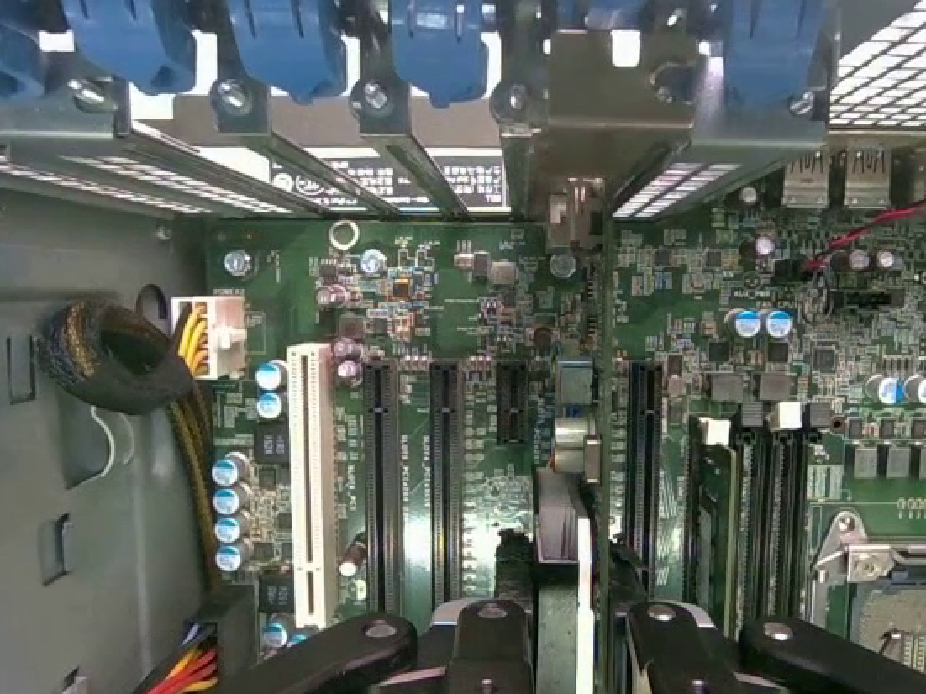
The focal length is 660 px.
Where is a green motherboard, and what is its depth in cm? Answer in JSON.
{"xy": [703, 330], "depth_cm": 20.6}
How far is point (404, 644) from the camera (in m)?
0.096
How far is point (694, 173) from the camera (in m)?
0.121
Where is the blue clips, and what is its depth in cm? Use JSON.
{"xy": [439, 31], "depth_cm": 8.0}
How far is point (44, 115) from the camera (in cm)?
9.3
